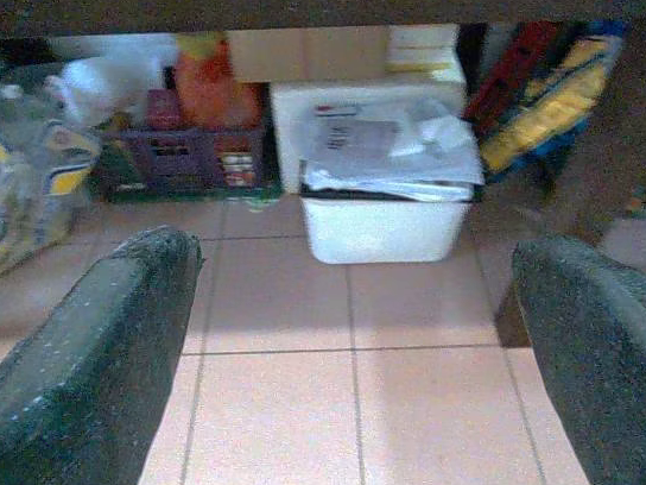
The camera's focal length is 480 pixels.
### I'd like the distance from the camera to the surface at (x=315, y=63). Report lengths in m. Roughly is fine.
Somewhere near 0.89 metres.

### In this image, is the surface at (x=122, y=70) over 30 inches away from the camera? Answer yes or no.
yes

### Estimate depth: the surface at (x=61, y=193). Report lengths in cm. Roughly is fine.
Somewhere near 91 centimetres.

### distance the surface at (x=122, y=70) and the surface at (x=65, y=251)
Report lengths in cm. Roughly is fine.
Roughly 40 centimetres in a straight line.

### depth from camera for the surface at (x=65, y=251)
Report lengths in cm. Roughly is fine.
Roughly 102 centimetres from the viewpoint.

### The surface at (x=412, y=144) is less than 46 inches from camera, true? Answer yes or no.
yes

